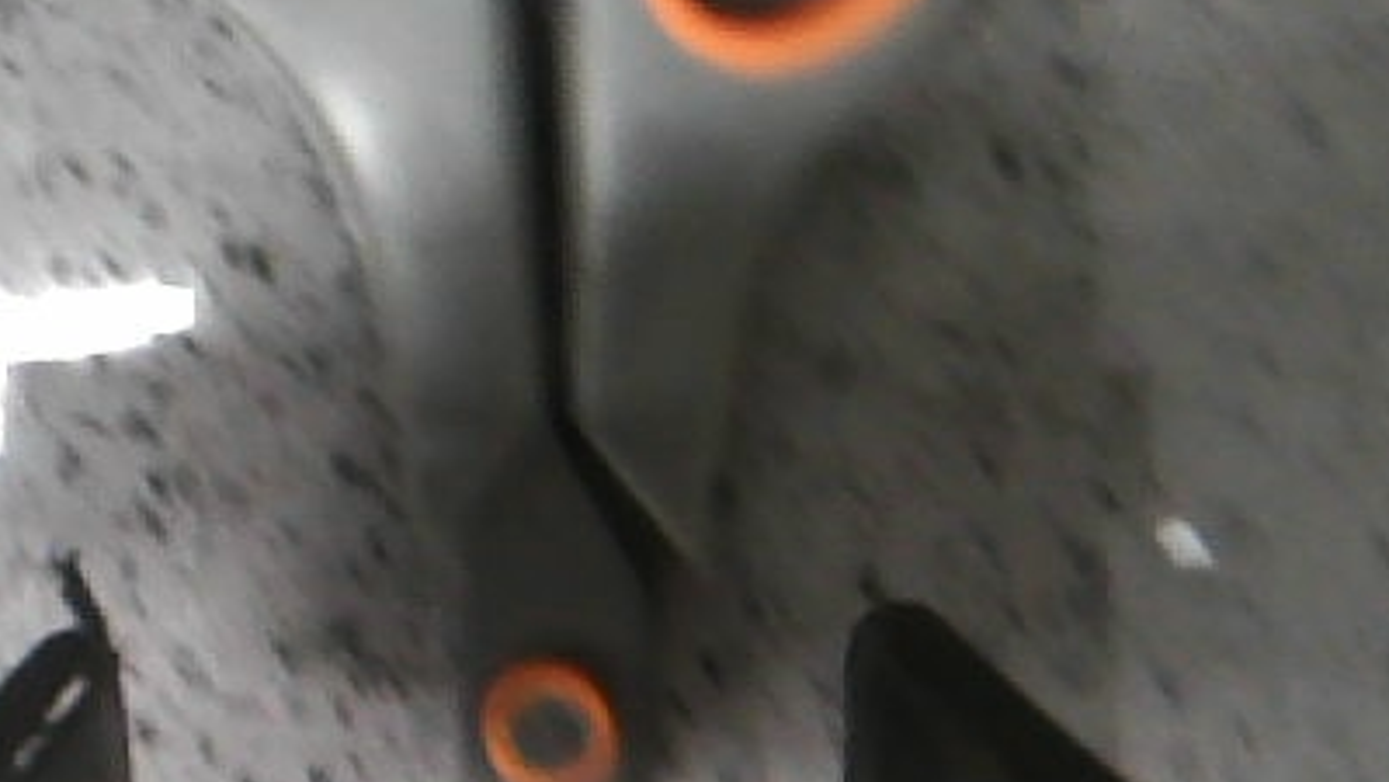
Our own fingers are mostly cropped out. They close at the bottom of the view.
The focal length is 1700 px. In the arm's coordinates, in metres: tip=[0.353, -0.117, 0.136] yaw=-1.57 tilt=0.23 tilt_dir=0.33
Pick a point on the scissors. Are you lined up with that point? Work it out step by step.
Scissors: pixel (574, 144)
Going straight down, the gripper lands at: (508, 636)
Error right in the image ≈ 0.006 m
Error up in the image ≈ 0.040 m
Image right, in the arm's axes = (cos(yaw), sin(yaw)) = (cos(-1.57), sin(-1.57)) = (0.001, -1.000)
Image up, in the arm's axes = (-sin(yaw), cos(yaw)) = (1.000, 0.001)
Move = error right × image right + error up × image up = 0.006 × (0.001, -1.000) + 0.040 × (1.000, 0.001) = (0.040, -0.006) m
Goal = tip + move = (0.353, -0.117) + (0.040, -0.006) = (0.393, -0.123) m
Distance to move = √(0.040² + (-0.006)²) = 0.040 m
Lined up (within 0.02 m)? 0.040 ≥ 0.02, so no
